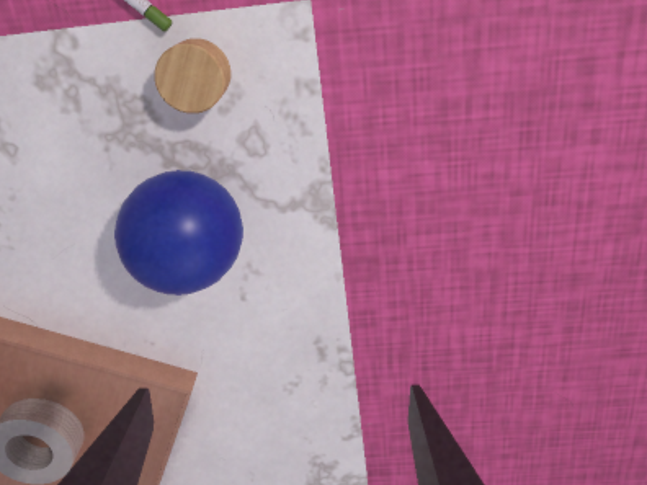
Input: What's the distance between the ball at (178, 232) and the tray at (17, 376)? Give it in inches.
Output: 8.0in.
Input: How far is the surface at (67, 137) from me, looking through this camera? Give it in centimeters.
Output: 31.1cm.
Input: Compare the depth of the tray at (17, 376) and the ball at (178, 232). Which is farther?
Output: The tray.
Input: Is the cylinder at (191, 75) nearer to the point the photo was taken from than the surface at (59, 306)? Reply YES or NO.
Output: YES.
